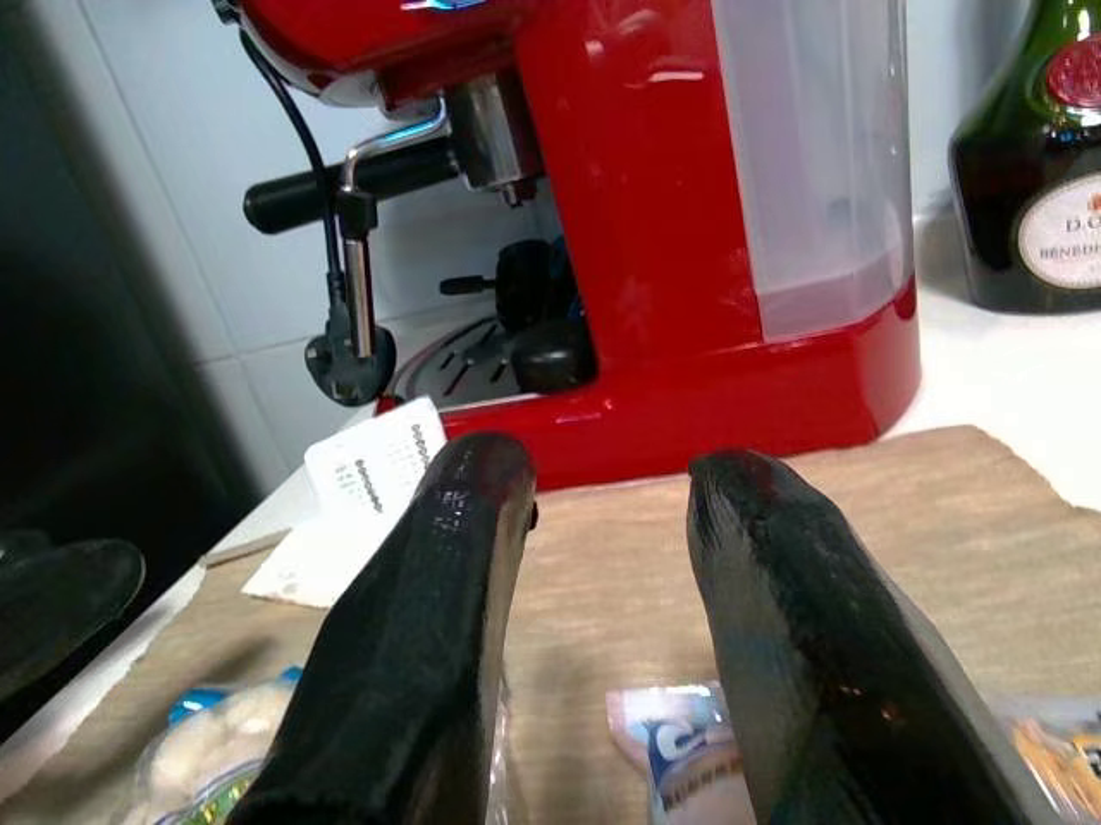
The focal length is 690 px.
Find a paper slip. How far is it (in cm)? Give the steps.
Location: (365, 471)
Opposite edges: (285, 600), (399, 406)
Span in the image = sqrt((399 - 285)^2 + (600 - 406)^2) = 225 px
True span ≈ 9.5 cm
Depth = focal length * true span / span in the image = 690 * 9.5 / 225 = 29.1 cm
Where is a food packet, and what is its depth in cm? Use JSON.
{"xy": [675, 731], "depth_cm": 16.2}
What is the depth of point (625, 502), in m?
0.287
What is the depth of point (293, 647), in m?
0.250
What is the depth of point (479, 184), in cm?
35.4
